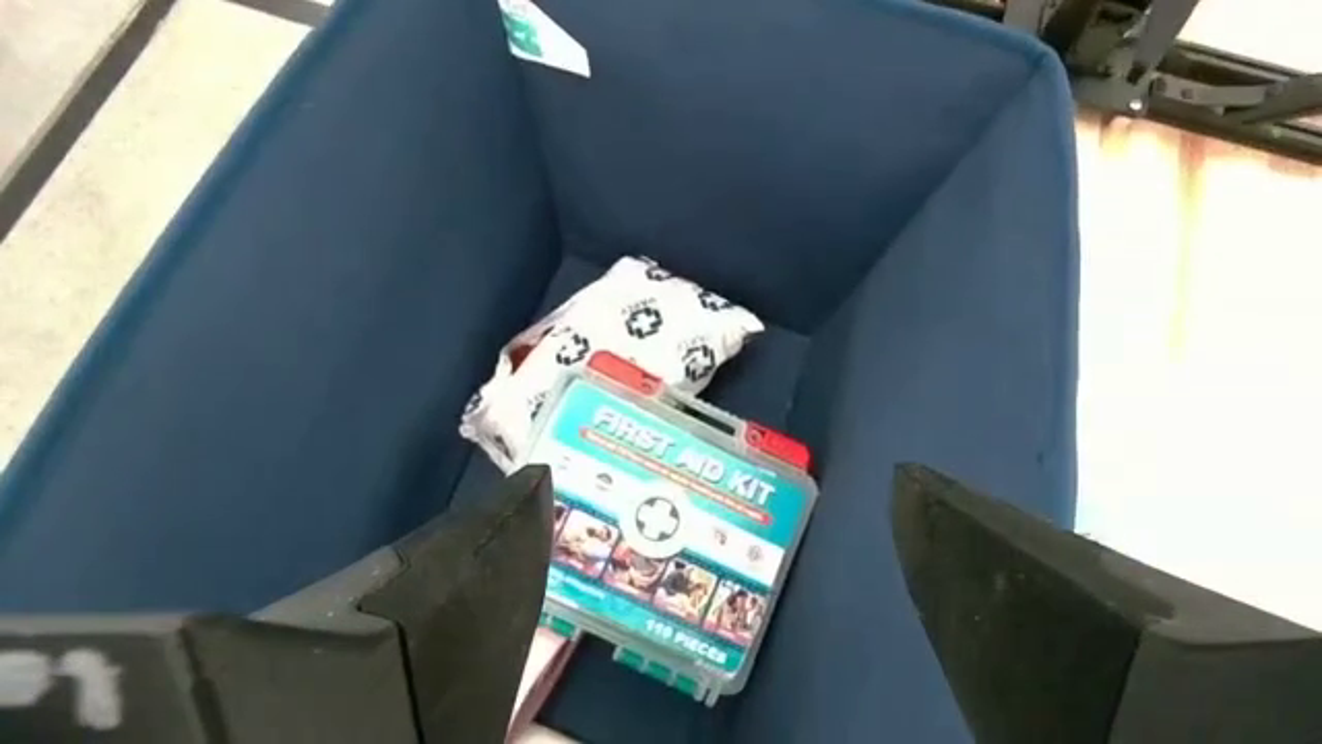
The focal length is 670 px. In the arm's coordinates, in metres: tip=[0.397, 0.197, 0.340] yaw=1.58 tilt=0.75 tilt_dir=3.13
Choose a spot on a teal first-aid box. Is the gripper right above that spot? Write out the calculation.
Teal first-aid box: pixel (672, 525)
Where the gripper would land: (679, 604)
Gap right in the image ≈ -0.004 m
Gap up in the image ≈ 0.036 m
Image right, in the arm's axes = (cos(yaw), sin(yaw)) = (cos(1.58), sin(1.58)) = (-0.009, 1.000)
Image up, in the arm's axes = (-sin(yaw), cos(yaw)) = (-1.000, -0.009)
Move = gap right × image right + gap up × image up = -0.004 × (-0.009, 1.000) + 0.036 × (-1.000, -0.009) = (-0.036, -0.004) m
Goal = tip + move = (0.397, 0.197) + (-0.036, -0.004) = (0.361, 0.193) m
Length of the move = √((-0.036)² + (-0.004)²) = 0.036 m
Lined up (within 0.02 m)? 0.036 ≥ 0.02, so no
